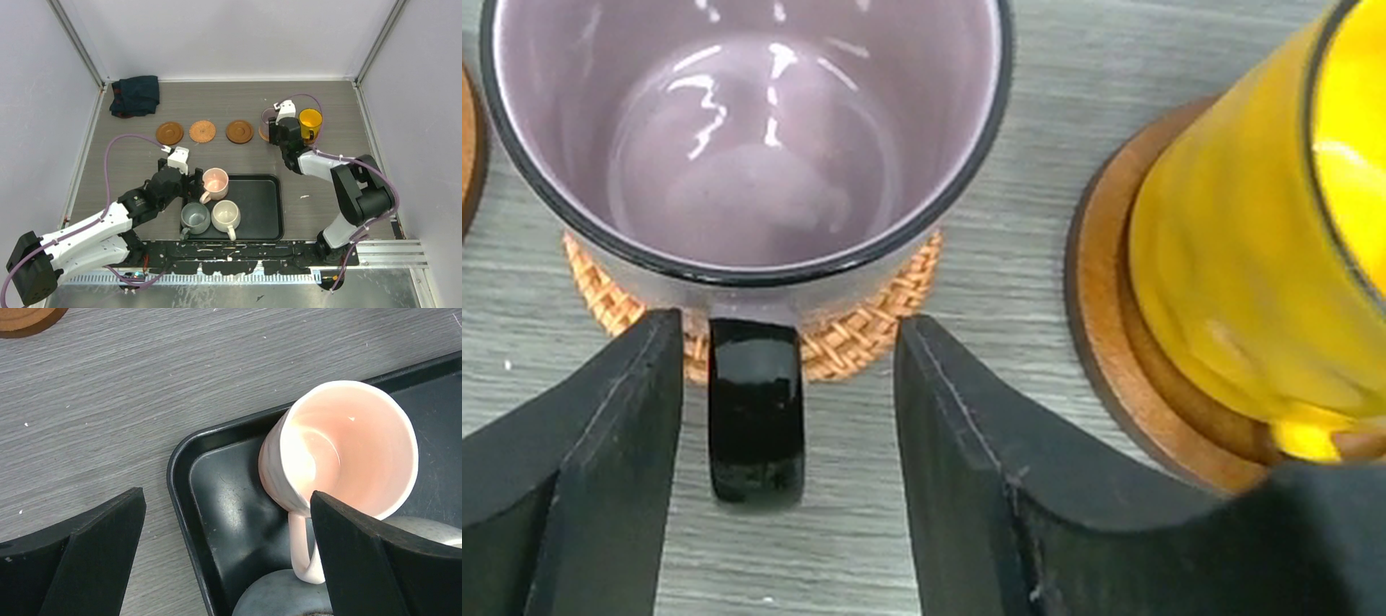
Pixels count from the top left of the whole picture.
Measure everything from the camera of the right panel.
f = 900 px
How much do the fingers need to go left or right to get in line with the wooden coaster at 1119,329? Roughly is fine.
Right 0.08 m.
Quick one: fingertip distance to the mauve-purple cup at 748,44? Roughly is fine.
0.09 m.
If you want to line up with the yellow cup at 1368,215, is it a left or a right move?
Right.
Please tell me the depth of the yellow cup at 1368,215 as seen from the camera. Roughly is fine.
0.22 m.
